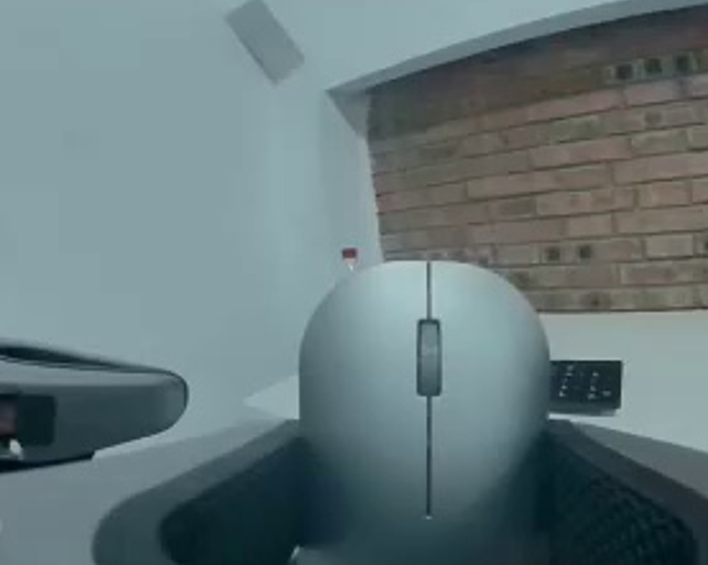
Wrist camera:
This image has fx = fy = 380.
distance camera to the grey HP mouse at <420, 415>: 81 mm
depth of pixel <231, 93>: 941 mm
sensor-to-pixel <612, 239> distance: 752 mm
pixel <550, 103> camera depth: 780 mm
pixel <686, 290> depth (from camera): 662 mm
viewer distance to pixel <676, 336>: 566 mm
